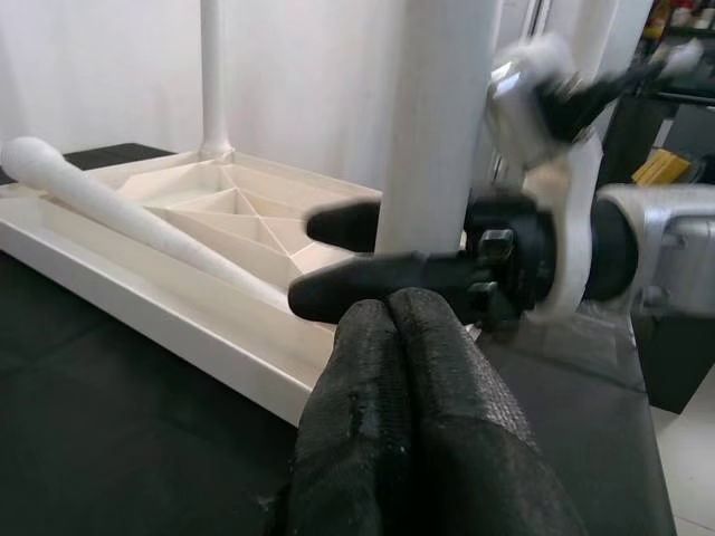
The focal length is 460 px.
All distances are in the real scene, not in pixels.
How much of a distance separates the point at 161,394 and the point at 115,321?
3.47 inches

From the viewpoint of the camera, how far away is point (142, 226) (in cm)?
36.4

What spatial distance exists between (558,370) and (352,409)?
0.324 m

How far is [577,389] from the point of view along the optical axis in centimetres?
32.5

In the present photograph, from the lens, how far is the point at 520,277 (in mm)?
187

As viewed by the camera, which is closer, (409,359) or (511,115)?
(409,359)

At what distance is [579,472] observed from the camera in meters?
0.256

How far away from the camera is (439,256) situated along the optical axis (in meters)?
0.175

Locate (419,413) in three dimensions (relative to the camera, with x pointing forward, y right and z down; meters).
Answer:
(0.062, 0.008, 0.019)

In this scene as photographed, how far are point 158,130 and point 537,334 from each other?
713 mm

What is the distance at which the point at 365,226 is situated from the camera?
23.3cm

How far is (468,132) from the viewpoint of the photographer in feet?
0.521

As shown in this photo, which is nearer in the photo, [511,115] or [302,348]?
[511,115]

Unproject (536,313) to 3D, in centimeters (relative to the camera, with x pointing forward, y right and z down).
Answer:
(20.0, 7.7, 1.9)

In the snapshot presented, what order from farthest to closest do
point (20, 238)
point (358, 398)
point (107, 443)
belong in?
1. point (20, 238)
2. point (107, 443)
3. point (358, 398)

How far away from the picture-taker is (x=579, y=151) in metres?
0.173

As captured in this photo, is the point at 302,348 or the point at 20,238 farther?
the point at 20,238

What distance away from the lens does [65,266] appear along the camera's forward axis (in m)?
0.340

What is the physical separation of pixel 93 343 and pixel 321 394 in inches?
11.58

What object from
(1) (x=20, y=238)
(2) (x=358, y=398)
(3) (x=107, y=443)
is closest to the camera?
(2) (x=358, y=398)

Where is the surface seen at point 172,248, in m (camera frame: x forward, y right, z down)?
(0.350, -0.145, -0.016)

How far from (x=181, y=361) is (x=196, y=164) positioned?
1.133ft
